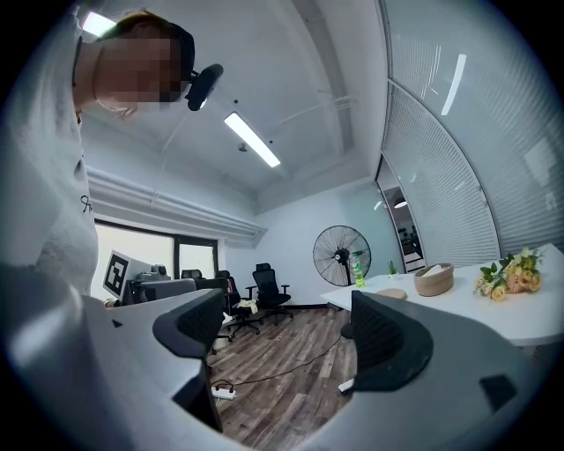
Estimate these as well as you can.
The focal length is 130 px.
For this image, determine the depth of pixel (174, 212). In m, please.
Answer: 1.725
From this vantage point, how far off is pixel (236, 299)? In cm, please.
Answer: 204.4
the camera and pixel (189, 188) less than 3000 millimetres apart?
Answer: yes
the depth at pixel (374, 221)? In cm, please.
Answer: 228.3
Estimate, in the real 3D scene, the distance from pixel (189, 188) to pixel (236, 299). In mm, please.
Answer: 2160
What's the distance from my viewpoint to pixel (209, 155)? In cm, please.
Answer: 235.2
